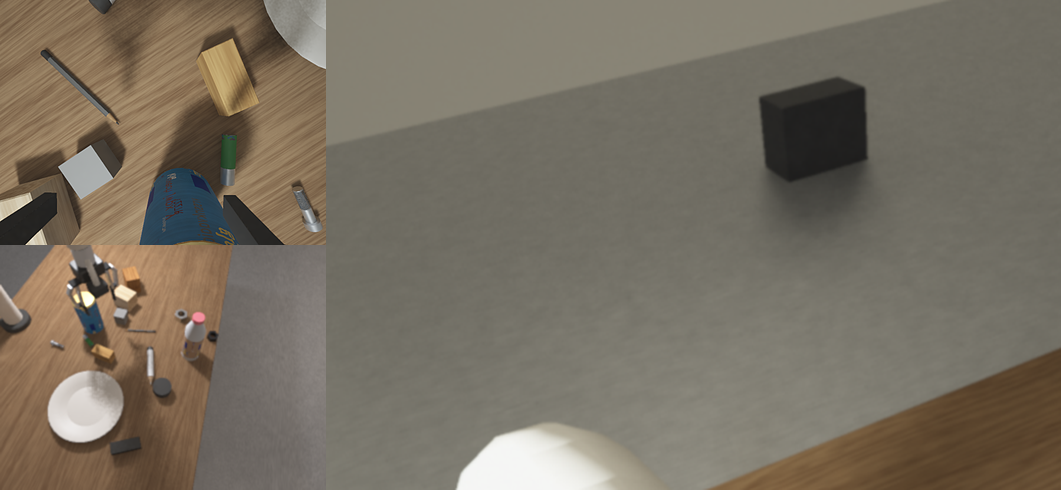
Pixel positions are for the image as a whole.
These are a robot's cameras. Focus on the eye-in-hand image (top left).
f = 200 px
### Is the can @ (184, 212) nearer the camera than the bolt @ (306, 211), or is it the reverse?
the can

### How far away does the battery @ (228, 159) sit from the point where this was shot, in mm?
192 mm

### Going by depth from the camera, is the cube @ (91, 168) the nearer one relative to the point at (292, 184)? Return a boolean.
true

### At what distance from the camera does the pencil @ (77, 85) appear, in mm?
197 mm

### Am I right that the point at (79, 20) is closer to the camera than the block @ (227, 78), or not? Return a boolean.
false

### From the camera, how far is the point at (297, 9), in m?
0.188 m

